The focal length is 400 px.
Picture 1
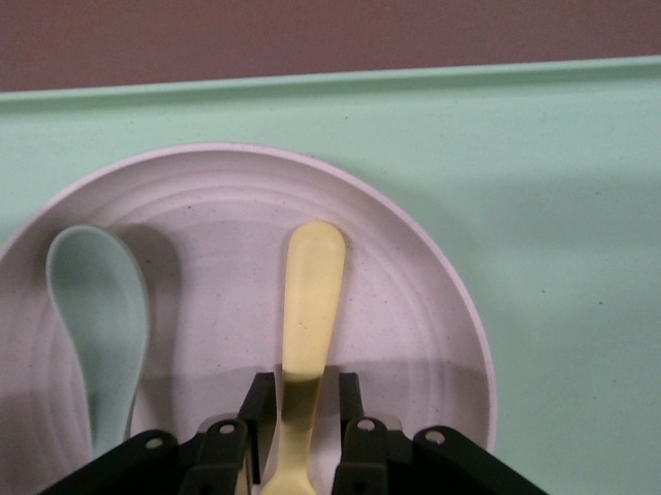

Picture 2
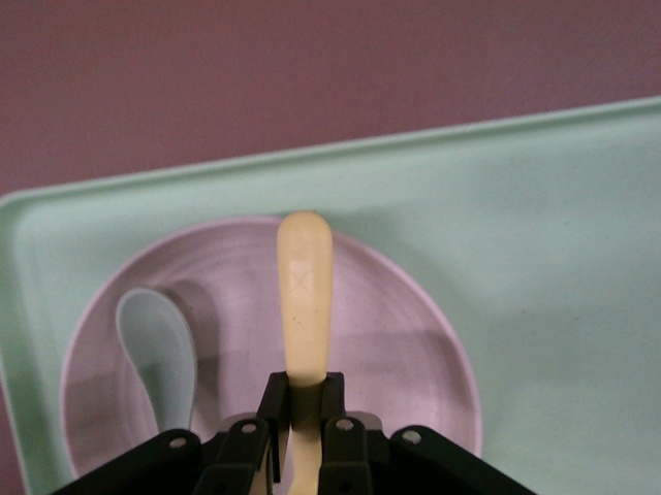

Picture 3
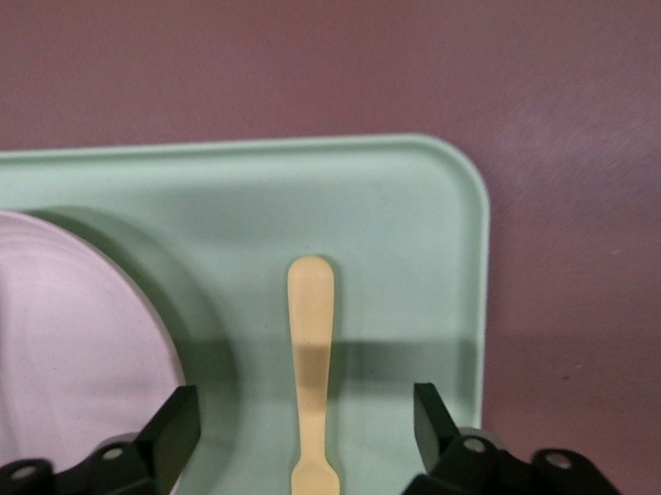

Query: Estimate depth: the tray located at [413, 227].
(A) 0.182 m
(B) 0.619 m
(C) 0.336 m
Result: A
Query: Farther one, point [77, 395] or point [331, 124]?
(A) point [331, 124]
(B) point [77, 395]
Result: B
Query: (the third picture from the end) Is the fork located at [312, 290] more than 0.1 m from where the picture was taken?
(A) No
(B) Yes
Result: B
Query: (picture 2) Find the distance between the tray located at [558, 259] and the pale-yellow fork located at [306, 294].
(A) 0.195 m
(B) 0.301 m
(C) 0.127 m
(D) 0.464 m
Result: C
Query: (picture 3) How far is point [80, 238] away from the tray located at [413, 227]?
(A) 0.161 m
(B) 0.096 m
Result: A
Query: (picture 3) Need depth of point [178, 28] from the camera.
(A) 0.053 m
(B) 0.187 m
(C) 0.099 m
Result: B
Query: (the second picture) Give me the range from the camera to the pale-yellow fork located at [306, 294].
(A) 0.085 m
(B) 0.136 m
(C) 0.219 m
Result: B
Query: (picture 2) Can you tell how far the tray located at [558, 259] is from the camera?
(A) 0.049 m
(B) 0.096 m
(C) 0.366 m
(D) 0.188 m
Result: D
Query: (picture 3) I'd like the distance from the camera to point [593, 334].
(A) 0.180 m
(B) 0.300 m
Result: A
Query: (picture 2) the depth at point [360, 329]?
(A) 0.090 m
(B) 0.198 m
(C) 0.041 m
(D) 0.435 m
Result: B
